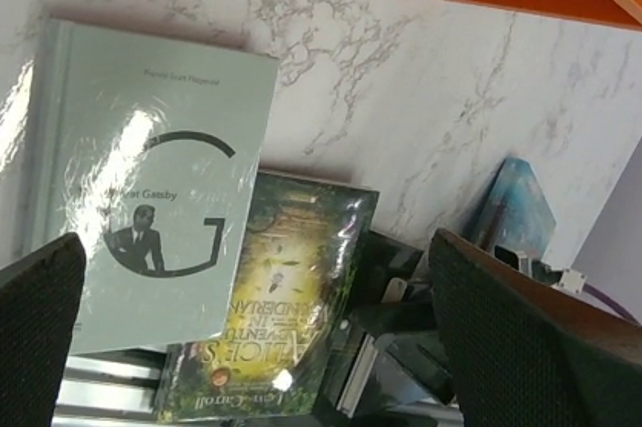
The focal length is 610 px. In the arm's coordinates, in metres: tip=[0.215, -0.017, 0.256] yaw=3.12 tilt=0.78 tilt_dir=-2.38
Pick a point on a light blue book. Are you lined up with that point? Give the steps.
Light blue book: pixel (149, 122)
Where the gripper would land if it went straight down: (3, 68)
Offset right in the image ≈ 0.078 m
Offset up in the image ≈ -0.040 m
Image right, in the arm's axes = (cos(yaw), sin(yaw)) = (cos(3.12), sin(3.12)) = (-1.000, 0.022)
Image up, in the arm's axes = (-sin(yaw), cos(yaw)) = (-0.022, -1.000)
Move = offset right * image right + offset up * image up = 0.078 * (-1.000, 0.022) + (-0.040) * (-0.022, -1.000) = (-0.077, 0.042) m
New position = tip + move = (0.215, -0.017) + (-0.077, 0.042) = (0.138, 0.025) m
Length of the move = sqrt((-0.077)^2 + 0.042^2) = 0.088 m
Lined up (within 0.02 m)? 0.088 >= 0.02, so no
